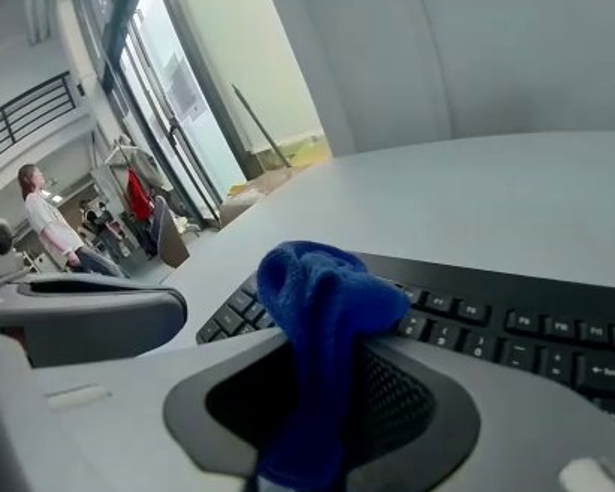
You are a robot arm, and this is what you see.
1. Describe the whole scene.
A wrist or gripper camera looks across a pale tabletop, with a black keyboard and a crumpled piece of blue fabric in the foreground. To the left are what looks like a chair armrest and, further back, a person with long hair in a light top. Tall glass doors, a railing and some hanging clothes are visible in the background.
2. I want the one farther from the camera, the blue cloth at column 311, row 290 or the spot at column 156, row 112. Answer in a sentence.
In this photo, of the blue cloth at column 311, row 290 and the spot at column 156, row 112, the more distant one is the spot at column 156, row 112.
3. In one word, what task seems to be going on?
Cleaning
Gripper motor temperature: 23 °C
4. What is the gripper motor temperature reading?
23 °C
5. Estimate, in the real 3D scene, the distance from the spot at column 466, row 299 to the blue cloth at column 311, row 290. [cm] No need to be exact. Answer in a sentence.
The distance separating the spot at column 466, row 299 and the blue cloth at column 311, row 290 is roughly 9 cm.
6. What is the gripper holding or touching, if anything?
A blue cloth
7. Next, the distance between the spot at column 264, row 26 and the spot at column 382, row 383. [cm] No need to be exact. Answer in a sentence.
The direct distance between the spot at column 264, row 26 and the spot at column 382, row 383 works out to 135 cm.
